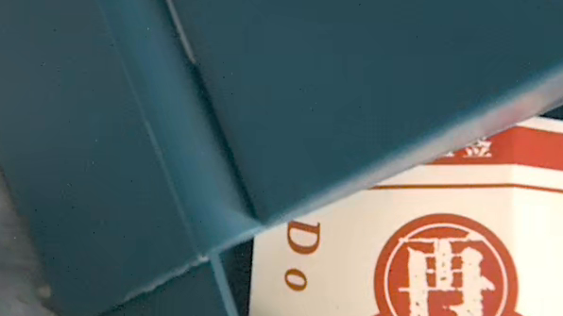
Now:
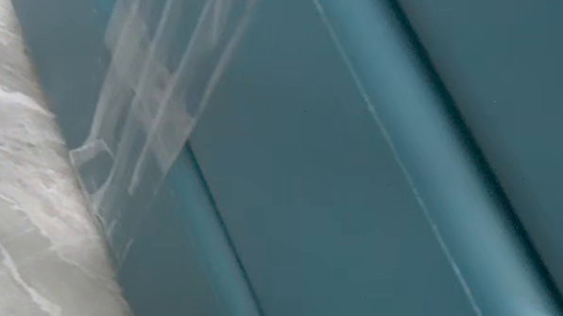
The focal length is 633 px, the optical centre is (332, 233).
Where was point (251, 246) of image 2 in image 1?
out of view
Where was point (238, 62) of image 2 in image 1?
out of view
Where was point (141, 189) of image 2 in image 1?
out of view
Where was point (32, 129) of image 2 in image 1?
out of view
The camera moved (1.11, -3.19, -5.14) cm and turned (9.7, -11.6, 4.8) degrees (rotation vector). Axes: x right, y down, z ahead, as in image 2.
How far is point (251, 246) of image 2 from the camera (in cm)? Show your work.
In image 1: out of view, so can't triangulate
Estimated depth ≈ 15.0 cm
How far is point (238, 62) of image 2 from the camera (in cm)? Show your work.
In image 1: out of view, so can't triangulate
Estimated depth ≈ 13.8 cm
